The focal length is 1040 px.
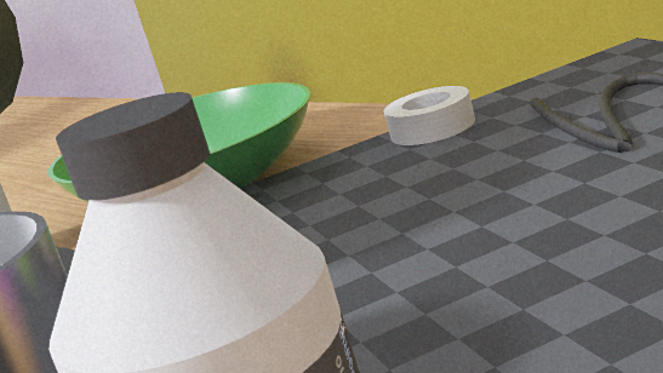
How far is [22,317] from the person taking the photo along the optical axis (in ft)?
0.996

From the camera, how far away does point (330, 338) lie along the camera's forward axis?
0.755 feet

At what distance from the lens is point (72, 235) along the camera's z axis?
0.664m

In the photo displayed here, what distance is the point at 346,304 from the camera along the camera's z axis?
1.489 ft

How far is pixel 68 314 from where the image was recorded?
0.739 feet

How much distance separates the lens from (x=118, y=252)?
218 millimetres

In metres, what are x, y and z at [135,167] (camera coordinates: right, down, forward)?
(-0.040, -0.004, 0.214)

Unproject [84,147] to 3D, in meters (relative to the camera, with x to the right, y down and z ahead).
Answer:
(-0.050, -0.008, 0.214)

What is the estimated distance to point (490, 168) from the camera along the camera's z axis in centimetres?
56.4

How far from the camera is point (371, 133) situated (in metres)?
0.694

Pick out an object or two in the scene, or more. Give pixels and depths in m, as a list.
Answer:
- bottle (201, 326): 0.211 m
